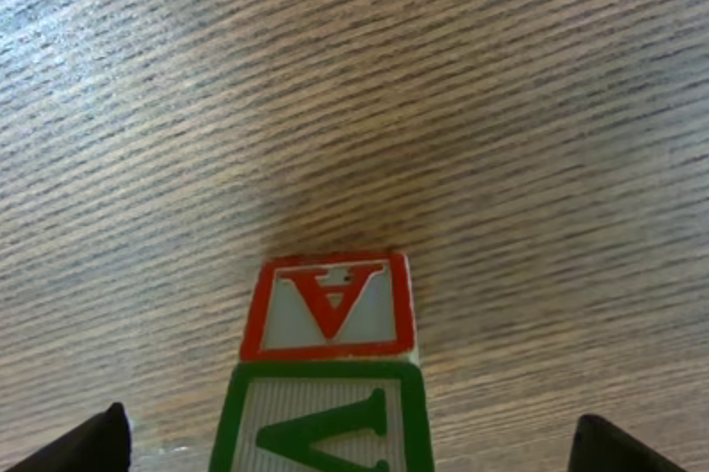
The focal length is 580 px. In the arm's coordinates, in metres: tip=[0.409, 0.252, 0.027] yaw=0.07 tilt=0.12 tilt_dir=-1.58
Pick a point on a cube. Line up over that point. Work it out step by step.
Cube: at (328, 307)
Where the gripper would land: (350, 301)
Error right in the picture: about -0.003 m
Error up in the picture: about 0.015 m
Picture right, in the arm's axes = (cos(yaw), sin(yaw)) = (cos(0.07), sin(0.07)) = (0.998, 0.070)
Picture up, in the arm's axes = (-sin(yaw), cos(yaw)) = (-0.070, 0.998)
Move = error right * picture right + error up * picture up = -0.003 * (0.998, 0.070) + 0.015 * (-0.070, 0.998) = (-0.004, 0.015) m
Target = tip + move = (0.409, 0.252) + (-0.004, 0.015) = (0.405, 0.267) m
Length of the move = sqrt((-0.004)^2 + 0.015^2) = 0.016 m
Lined up to begin with (within 0.02 m)? 0.016 < 0.02, so yes
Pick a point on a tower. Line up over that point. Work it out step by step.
Tower: at (319, 378)
Where the gripper would land: (350, 301)
Error right in the picture: about -0.004 m
Error up in the picture: about 0.014 m, ignoring height (the point only appears below the landing spot because of the viewpoint)
Picture right, in the arm's axes = (cos(yaw), sin(yaw)) = (cos(0.07), sin(0.07)) = (0.998, 0.070)
Picture up, in the arm's axes = (-sin(yaw), cos(yaw)) = (-0.070, 0.998)
Move = error right * picture right + error up * picture up = -0.004 * (0.998, 0.070) + 0.014 * (-0.070, 0.998) = (-0.005, 0.014) m
Target = tip + move = (0.409, 0.252) + (-0.005, 0.014) = (0.404, 0.266) m
Length of the move = sqrt((-0.005)^2 + 0.014^2) = 0.015 m
Lined up to begin with (within 0.02 m)? 0.015 < 0.02, so yes
